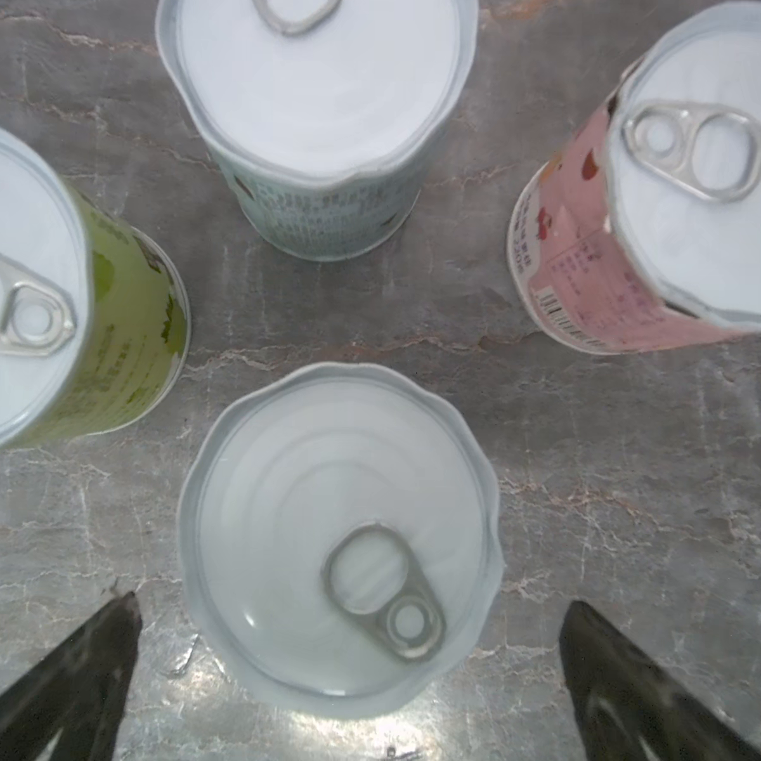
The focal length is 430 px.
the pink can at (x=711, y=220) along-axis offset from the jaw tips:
45 mm
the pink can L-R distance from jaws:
right 89 mm
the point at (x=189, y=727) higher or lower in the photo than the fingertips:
lower
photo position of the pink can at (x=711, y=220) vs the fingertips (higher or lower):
higher
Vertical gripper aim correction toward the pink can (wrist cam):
up
